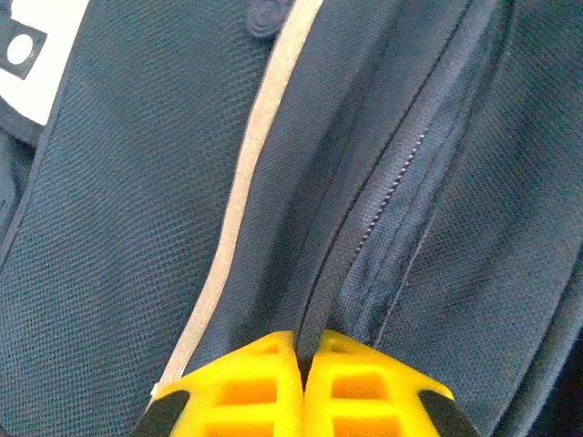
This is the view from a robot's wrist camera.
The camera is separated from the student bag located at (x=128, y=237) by twelve centimetres.
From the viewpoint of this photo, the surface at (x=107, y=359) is twelve centimetres away.
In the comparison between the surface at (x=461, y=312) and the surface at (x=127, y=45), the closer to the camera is the surface at (x=461, y=312).
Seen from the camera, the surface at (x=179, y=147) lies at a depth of twelve centimetres.
